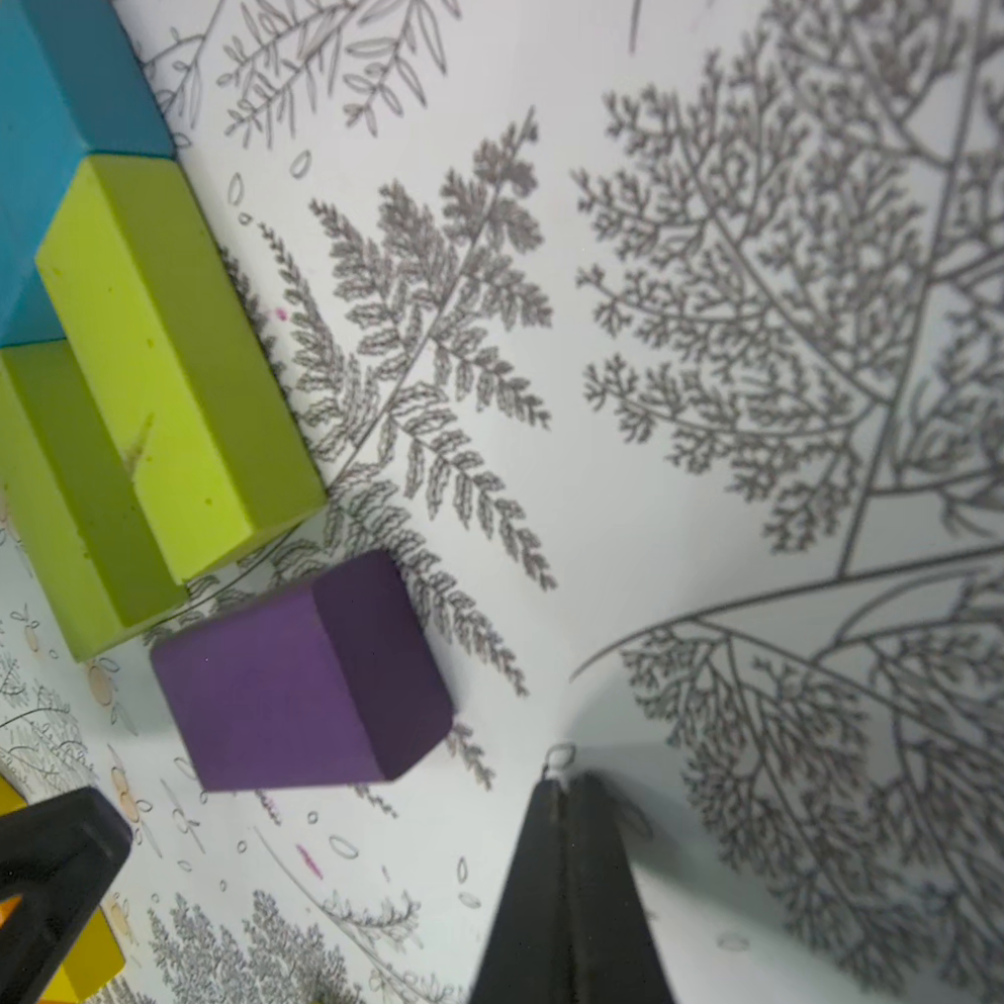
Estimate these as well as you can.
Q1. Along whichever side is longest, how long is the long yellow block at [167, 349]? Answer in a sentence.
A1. The maximum extent of the long yellow block at [167, 349] is roughly 2.4 inches.

